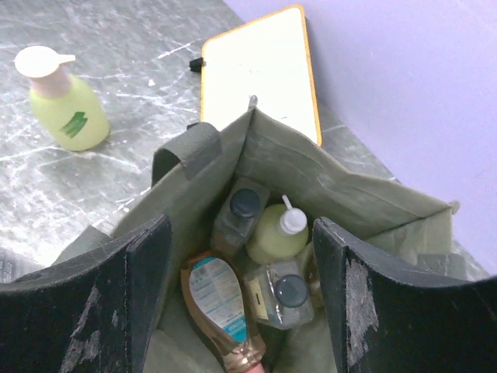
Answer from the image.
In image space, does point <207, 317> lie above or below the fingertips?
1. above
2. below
2

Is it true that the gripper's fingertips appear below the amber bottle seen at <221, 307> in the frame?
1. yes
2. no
2

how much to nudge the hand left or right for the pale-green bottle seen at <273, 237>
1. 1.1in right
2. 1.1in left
1

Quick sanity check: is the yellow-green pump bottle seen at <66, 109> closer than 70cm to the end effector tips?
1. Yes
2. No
1

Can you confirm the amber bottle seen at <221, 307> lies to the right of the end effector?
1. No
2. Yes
1

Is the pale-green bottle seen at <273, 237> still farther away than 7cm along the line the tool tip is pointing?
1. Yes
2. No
1

